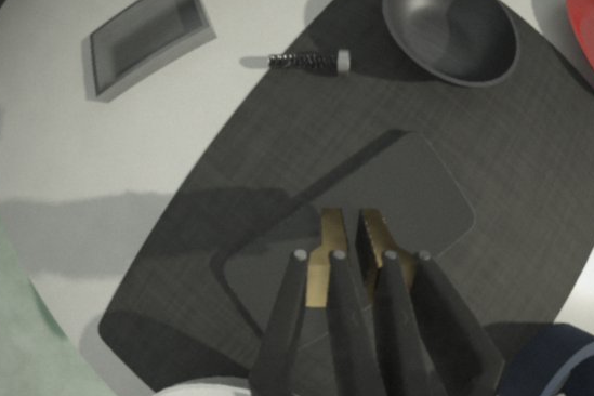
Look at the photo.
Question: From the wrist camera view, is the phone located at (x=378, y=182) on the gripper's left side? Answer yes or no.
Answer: No.

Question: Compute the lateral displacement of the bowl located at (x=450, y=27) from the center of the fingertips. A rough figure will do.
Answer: It comes to 9 centimetres right.

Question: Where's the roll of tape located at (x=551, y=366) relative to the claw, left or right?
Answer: For the roll of tape located at (x=551, y=366), it's right.

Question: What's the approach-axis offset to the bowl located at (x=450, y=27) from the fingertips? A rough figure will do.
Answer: The bowl located at (x=450, y=27) is 9 centimetres ahead.

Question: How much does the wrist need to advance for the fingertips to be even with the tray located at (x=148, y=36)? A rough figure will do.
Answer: The tray located at (x=148, y=36): 11 centimetres.

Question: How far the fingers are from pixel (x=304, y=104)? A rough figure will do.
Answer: It's 9 centimetres.

